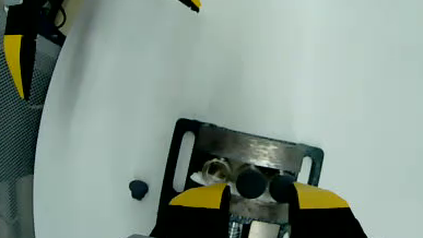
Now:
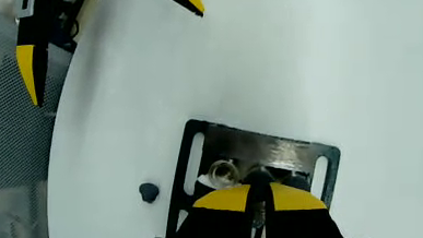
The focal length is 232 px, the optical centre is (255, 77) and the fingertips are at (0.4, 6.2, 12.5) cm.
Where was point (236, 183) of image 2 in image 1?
[224, 182]
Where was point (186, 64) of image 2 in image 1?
[178, 62]
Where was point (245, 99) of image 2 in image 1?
[235, 99]
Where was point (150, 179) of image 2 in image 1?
[140, 176]
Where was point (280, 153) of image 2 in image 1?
[269, 153]
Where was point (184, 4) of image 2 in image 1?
out of view
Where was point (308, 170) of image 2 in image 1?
[295, 170]
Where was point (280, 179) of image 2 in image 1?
[270, 178]
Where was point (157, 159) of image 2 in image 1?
[146, 157]
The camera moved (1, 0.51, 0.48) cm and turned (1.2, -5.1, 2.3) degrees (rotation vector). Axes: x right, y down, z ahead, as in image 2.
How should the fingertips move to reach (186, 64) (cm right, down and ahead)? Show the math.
Match in image 1: (178, 62)
Lens distortion: too large to triangulate
Depth by eye ≈ 21.8 cm
Right of the camera ≈ -6.7 cm
Down from the camera ≈ -1.2 cm
From the fingertips = (right, down, depth) - fingertips = (-6.7, -1.2, 21.8) - (0.4, 6.2, 12.5) = (-7.1, -7.4, 9.3) cm
Between the fingers? no
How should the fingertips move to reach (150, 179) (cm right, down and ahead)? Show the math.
Match in image 1: (140, 176)
Lens distortion: too large to triangulate
Depth by eye ≈ 18.7 cm
Right of the camera ≈ -9.8 cm
Down from the camera ≈ 9.6 cm
From the fingertips = (right, down, depth) - fingertips = (-9.8, 9.6, 18.7) - (0.4, 6.2, 12.5) = (-10.2, 3.4, 6.2) cm
Between the fingers? no
